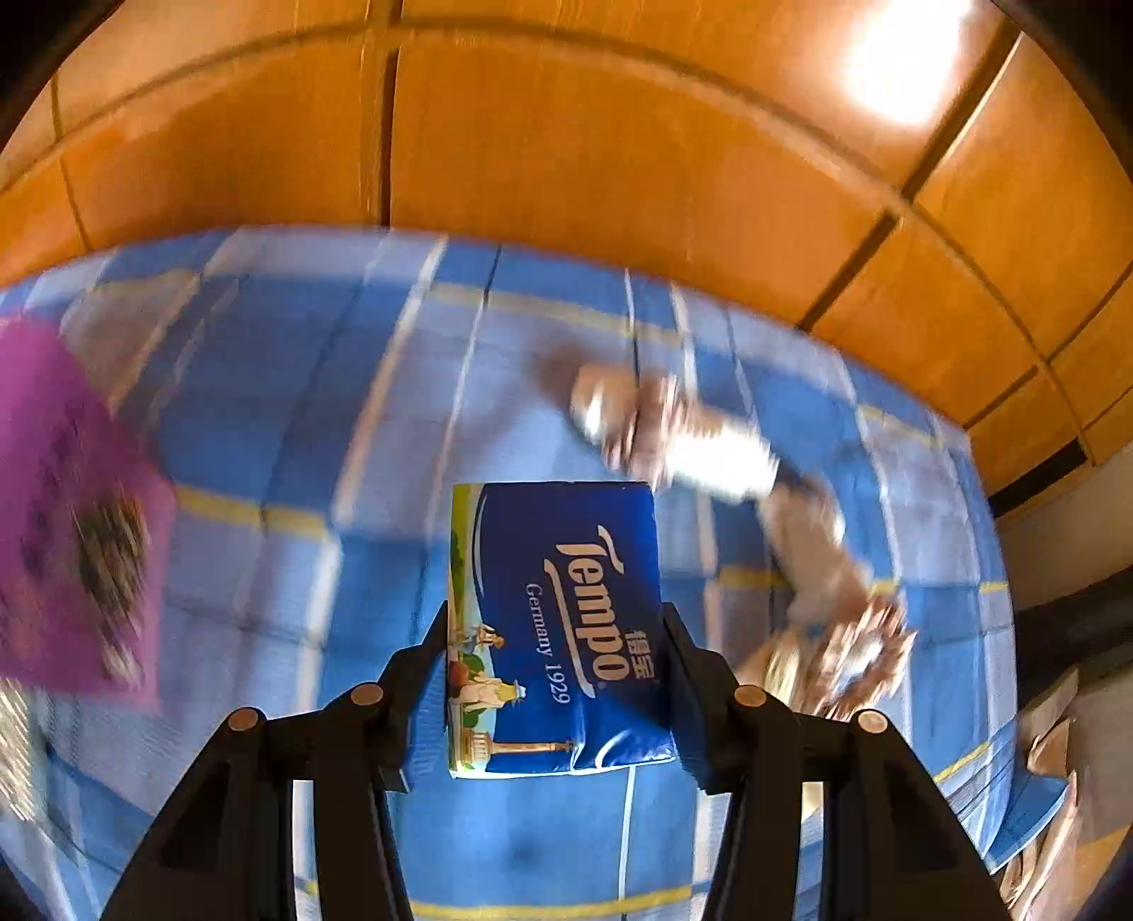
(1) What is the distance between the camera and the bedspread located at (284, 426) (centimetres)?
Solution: 18.3 cm
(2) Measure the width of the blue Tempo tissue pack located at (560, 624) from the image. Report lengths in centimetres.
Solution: 4.9 cm
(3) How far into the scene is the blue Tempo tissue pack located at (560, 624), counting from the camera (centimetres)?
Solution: 9.5 cm
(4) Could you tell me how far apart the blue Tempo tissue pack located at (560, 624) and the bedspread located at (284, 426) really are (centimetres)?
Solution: 17.3 cm
